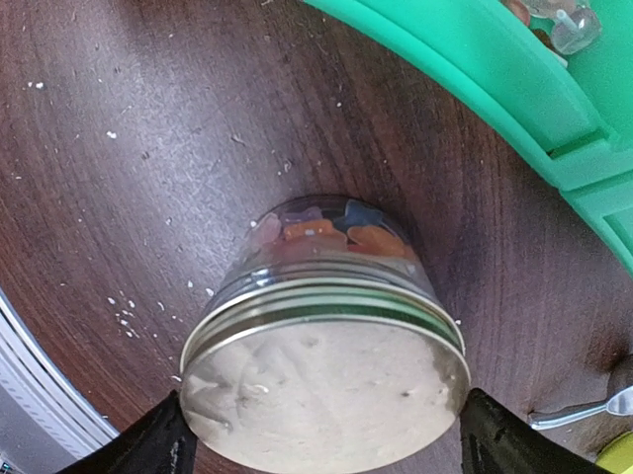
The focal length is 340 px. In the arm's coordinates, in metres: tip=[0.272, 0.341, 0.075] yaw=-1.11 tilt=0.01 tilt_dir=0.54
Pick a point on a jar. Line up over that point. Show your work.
Jar: at (323, 364)
Going straight down, the gripper lands at: (326, 414)
Error right in the picture ~ 0.000 m
Error up in the picture ~ 0.031 m
Picture right, in the arm's axes = (cos(yaw), sin(yaw)) = (cos(-1.11), sin(-1.11)) = (0.445, -0.896)
Picture up, in the arm's axes = (-sin(yaw), cos(yaw)) = (0.896, 0.445)
Move = error right * picture right + error up * picture up = 0.000 * (0.445, -0.896) + 0.031 * (0.896, 0.445) = (0.028, 0.014) m
New position = tip + move = (0.272, 0.341) + (0.028, 0.014) = (0.300, 0.355) m
Distance to move = sqrt(0.028**2 + 0.014**2) = 0.031 m
Lined up to begin with (within 0.02 m)? 0.031 >= 0.02, so no
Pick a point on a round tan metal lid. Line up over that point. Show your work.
Round tan metal lid: at (309, 397)
Going straight down, the gripper lands at: (326, 414)
Error right in the picture ~ -0.005 m
Error up in the picture ~ 0.020 m
Picture right, in the arm's axes = (cos(yaw), sin(yaw)) = (cos(-1.11), sin(-1.11)) = (0.445, -0.896)
Picture up, in the arm's axes = (-sin(yaw), cos(yaw)) = (0.896, 0.445)
Move = error right * picture right + error up * picture up = -0.005 * (0.445, -0.896) + 0.020 * (0.896, 0.445) = (0.016, 0.013) m
New position = tip + move = (0.272, 0.341) + (0.016, 0.013) = (0.288, 0.354) m
Distance to move = sqrt(0.016**2 + 0.013**2) = 0.021 m
Lined up to begin with (within 0.02 m)? 0.021 >= 0.02, so no
